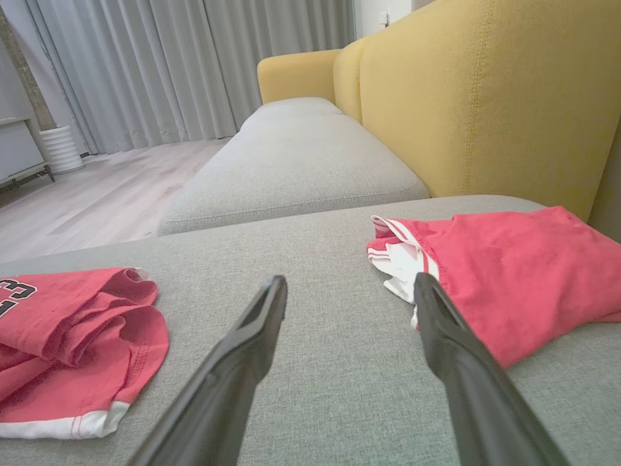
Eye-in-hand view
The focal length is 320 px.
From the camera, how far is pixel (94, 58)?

335.9cm

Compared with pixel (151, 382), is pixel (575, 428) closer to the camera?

yep

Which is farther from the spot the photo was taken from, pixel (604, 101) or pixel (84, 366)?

pixel (604, 101)

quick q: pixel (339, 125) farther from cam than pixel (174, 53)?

nope

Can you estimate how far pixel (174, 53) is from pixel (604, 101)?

372.3cm

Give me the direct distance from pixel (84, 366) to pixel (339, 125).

108.3cm

